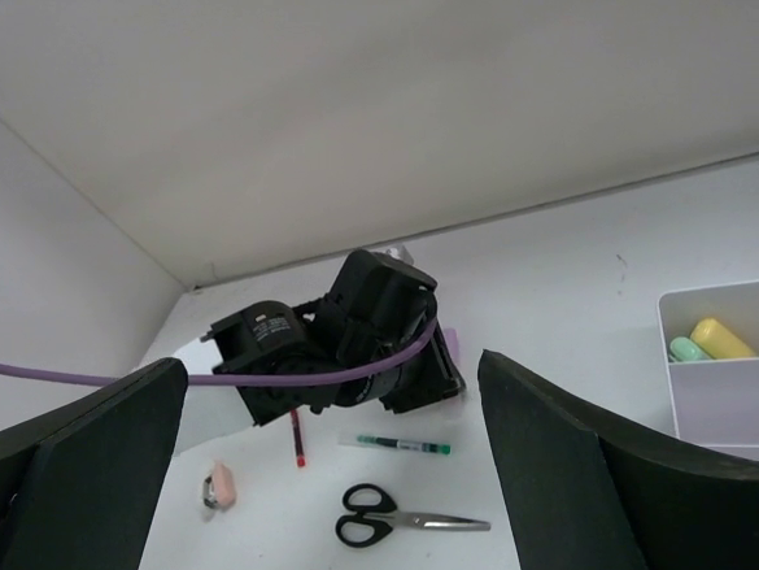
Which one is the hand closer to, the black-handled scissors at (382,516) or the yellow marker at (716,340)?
Looks like the yellow marker.
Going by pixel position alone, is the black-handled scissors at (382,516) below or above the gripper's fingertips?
The black-handled scissors at (382,516) appears below the gripper's fingertips in the photo.
